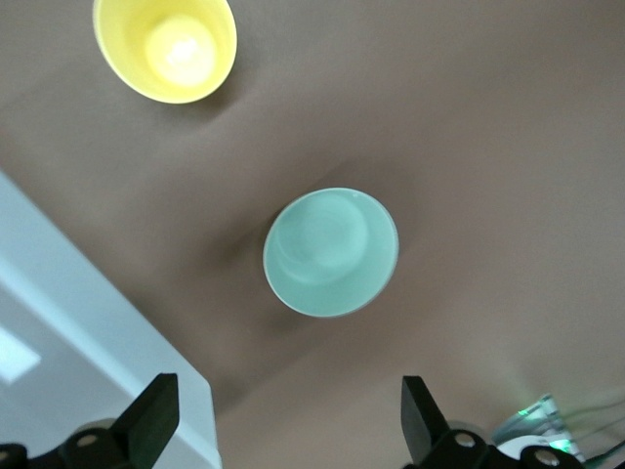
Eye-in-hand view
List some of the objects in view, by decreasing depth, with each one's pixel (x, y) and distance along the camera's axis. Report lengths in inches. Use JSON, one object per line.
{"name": "light teal cup", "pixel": [330, 252], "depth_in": 14.5}
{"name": "white plastic box", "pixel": [74, 353], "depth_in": 13.0}
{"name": "yellow cup", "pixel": [167, 51], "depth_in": 11.1}

